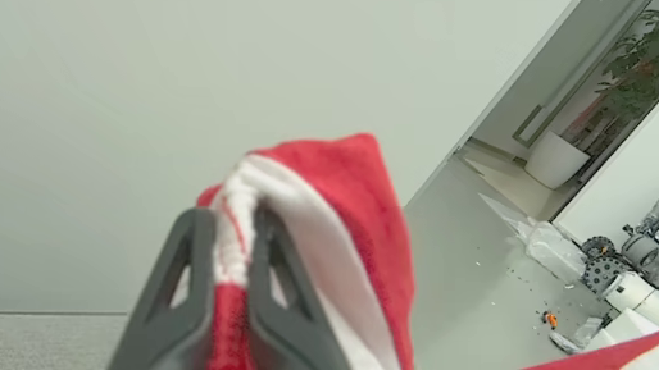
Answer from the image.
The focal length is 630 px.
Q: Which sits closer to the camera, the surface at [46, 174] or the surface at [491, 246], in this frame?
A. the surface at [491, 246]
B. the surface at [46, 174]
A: B. the surface at [46, 174]
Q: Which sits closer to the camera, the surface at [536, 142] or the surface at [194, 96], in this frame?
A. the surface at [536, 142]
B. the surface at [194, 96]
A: B. the surface at [194, 96]
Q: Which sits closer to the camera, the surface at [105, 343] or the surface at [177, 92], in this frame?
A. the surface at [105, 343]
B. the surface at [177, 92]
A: A. the surface at [105, 343]
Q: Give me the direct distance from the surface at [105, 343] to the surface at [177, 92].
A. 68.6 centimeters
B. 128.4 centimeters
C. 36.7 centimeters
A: C. 36.7 centimeters
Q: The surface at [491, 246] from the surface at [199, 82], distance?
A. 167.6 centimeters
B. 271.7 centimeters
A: B. 271.7 centimeters
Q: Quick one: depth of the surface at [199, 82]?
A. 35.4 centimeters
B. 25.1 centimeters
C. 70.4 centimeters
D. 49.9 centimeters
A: C. 70.4 centimeters
